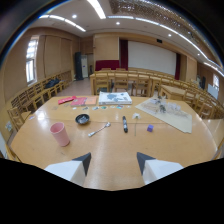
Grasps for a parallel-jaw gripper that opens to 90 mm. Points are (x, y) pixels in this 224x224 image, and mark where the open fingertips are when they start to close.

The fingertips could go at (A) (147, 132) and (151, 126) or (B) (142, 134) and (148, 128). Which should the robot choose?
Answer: A

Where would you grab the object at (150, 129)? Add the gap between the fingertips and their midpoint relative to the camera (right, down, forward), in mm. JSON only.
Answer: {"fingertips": [[145, 127], [153, 130]], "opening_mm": 52, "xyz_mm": [220, 98, 470]}

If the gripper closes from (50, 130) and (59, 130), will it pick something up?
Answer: Yes

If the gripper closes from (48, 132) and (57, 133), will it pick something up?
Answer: Yes

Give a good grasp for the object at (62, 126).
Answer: [[51, 135], [66, 128]]

